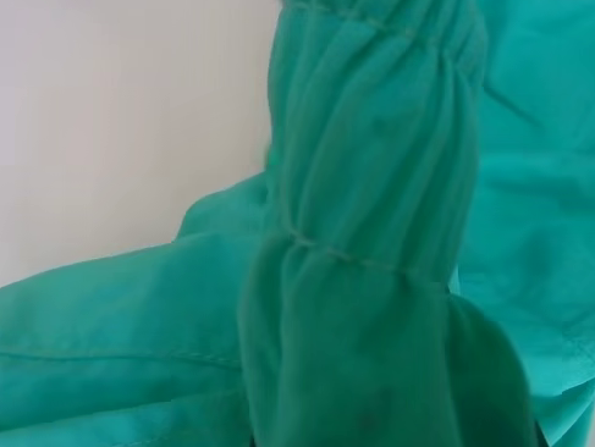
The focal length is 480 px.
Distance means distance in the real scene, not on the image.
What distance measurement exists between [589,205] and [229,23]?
0.585 ft

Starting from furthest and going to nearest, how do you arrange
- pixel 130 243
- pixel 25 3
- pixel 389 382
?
pixel 25 3, pixel 130 243, pixel 389 382

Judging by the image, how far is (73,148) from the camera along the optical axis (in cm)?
22.1

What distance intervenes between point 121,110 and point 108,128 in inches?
0.42

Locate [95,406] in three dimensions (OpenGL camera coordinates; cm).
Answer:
(-4.8, -4.4, -11.7)

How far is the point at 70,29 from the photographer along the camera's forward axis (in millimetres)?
256

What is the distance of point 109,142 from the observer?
0.217 meters

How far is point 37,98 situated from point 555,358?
9.75 inches

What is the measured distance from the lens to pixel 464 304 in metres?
0.072

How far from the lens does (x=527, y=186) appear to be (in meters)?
0.136

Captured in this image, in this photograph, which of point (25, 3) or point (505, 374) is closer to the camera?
point (505, 374)

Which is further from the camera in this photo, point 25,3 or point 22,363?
point 25,3

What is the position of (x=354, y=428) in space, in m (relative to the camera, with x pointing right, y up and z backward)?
(0.008, -0.028, -0.065)

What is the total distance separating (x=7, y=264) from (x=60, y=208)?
3.1 centimetres

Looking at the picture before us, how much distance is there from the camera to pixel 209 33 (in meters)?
0.232

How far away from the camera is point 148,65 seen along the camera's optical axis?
0.764 ft

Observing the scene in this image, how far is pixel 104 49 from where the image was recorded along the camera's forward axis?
0.244 m

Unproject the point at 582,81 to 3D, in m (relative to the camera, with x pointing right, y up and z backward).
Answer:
(0.089, 0.045, -0.144)

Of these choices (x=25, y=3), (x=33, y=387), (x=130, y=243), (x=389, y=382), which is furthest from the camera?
(x=25, y=3)

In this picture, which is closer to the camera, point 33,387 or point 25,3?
point 33,387

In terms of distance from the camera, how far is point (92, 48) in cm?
24.6

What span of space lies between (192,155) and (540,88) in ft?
0.439

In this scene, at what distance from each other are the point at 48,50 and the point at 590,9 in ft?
0.808
